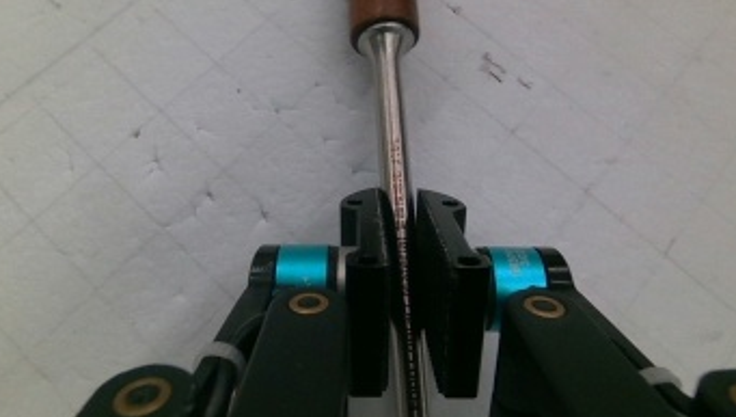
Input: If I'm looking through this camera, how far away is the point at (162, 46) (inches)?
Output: 4.8 inches
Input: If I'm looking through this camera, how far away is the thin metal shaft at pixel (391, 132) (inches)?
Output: 3.7 inches
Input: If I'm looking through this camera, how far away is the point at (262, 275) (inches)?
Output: 3.0 inches
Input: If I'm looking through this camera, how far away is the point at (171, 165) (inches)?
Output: 4.5 inches
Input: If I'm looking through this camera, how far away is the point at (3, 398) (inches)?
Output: 3.7 inches
